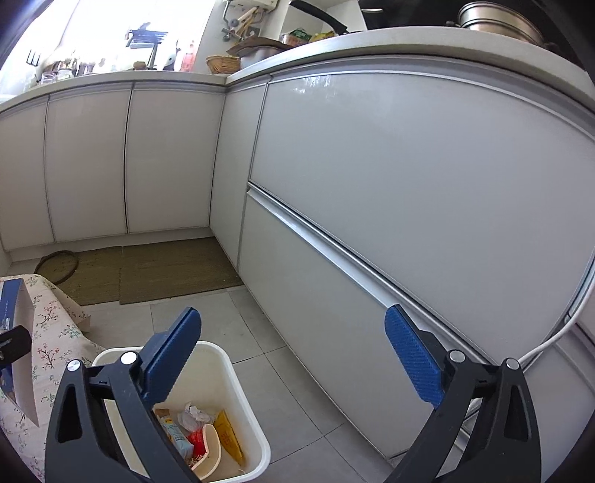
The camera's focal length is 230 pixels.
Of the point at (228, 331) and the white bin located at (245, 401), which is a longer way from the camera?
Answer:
The point at (228, 331)
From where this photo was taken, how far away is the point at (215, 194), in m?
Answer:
Roughly 0.921 m
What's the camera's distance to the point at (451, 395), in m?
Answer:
Roughly 0.045 m
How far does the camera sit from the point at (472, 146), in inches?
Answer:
Roughly 7.1 in
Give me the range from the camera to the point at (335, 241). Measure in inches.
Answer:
Roughly 15.1 in
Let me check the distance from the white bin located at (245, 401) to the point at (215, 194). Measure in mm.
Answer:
Roughly 842 mm
